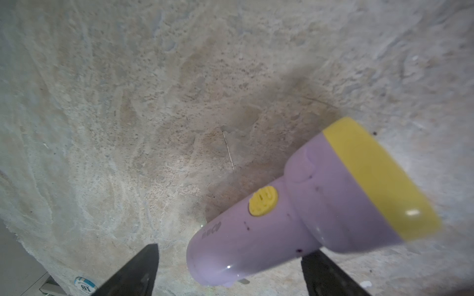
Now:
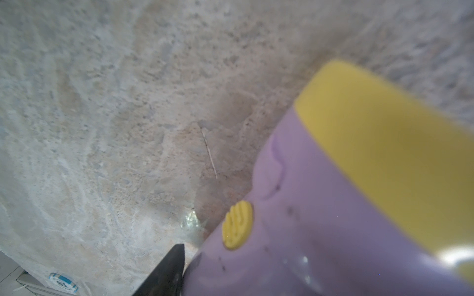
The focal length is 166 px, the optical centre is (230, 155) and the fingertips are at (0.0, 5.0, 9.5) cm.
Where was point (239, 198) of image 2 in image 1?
[251, 185]
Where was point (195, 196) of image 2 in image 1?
[216, 186]
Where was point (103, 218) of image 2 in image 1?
[137, 213]
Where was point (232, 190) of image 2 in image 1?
[245, 178]
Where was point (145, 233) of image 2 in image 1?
[172, 224]
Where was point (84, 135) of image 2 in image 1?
[134, 142]
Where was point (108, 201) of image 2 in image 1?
[143, 197]
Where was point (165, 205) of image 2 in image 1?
[191, 196]
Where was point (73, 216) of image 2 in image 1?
[111, 213]
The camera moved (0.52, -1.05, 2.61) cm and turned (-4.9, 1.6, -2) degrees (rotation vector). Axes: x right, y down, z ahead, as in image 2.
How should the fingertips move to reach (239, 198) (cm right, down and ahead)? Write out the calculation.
Match in image 1: (251, 185)
Lens distortion: small
With the camera's turn undone = (251, 185) rotated by (4.9, -1.6, 2) degrees = (245, 171)
Disparity in y = 171 − 198 = -27 px
Pixels from centre = 171 − 155 = 16 px
Depth = (focal length × move down − pixels from centre × move ahead) / disparity = (166 × (-1.05) − 16 × 2.61) / (-27) = (-174.3 − 41.76) / (-27) = -216.06 / (-27) = 8.0 cm
Right of the camera = (x − centre x) × depth / focal length = (239 − 230) × 8.0 / 166 = 0.4 cm
Down from the camera = (y − centre y) × depth / focal length = (198 − 155) × 8.0 / 166 = 2.1 cm
Offset = (right, down, depth) − fingertips = (0.4, 2.1, 8.0) − (0.0, 5.0, 9.5) = (0.4, -2.9, -1.5) cm
Between the fingers? no
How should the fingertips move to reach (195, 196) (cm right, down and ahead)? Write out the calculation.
Match in image 1: (216, 186)
Lens distortion: small
With the camera's turn undone = (216, 186) rotated by (4.9, -1.6, 2) degrees = (211, 171)
Disparity in y = 171 − 196 = -25 px
Pixels from centre = 171 − 155 = 16 px
Depth = (focal length × move down − pixels from centre × move ahead) / disparity = (166 × (-1.05) − 16 × 2.61) / (-25) = (-174.3 − 41.76) / (-25) = -216.06 / (-25) = 8.6 cm
Right of the camera = (x − centre x) × depth / focal length = (195 − 230) × 8.6 / 166 = -1.8 cm
Down from the camera = (y − centre y) × depth / focal length = (196 − 155) × 8.6 / 166 = 2.1 cm
Offset = (right, down, depth) − fingertips = (-1.8, 2.1, 8.6) − (0.0, 5.0, 9.5) = (-1.8, -2.9, -0.9) cm
Between the fingers? no
